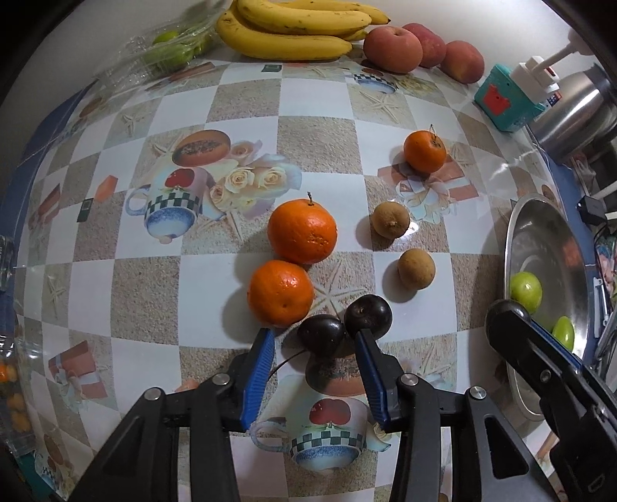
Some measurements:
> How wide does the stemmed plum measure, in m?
around 0.024 m
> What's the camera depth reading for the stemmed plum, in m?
around 0.124 m
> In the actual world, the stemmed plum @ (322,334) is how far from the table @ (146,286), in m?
around 0.125 m
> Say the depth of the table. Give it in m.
around 0.137 m
